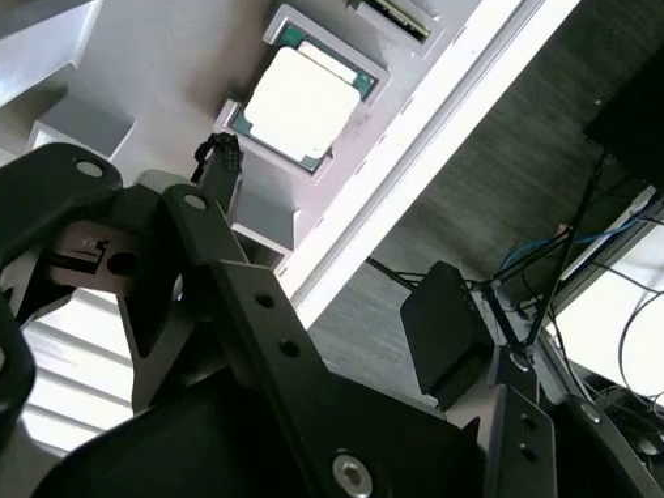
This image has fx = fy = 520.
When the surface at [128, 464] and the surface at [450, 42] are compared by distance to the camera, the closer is the surface at [128, 464].
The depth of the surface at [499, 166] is 121.0 centimeters.
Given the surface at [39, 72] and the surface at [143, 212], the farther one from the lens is the surface at [39, 72].
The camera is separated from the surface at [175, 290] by 10.1 centimeters.
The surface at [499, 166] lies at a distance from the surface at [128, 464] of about 124.0 centimeters.
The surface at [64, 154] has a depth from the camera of 10.0 centimeters.
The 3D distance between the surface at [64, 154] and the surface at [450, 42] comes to 19.1 centimeters.
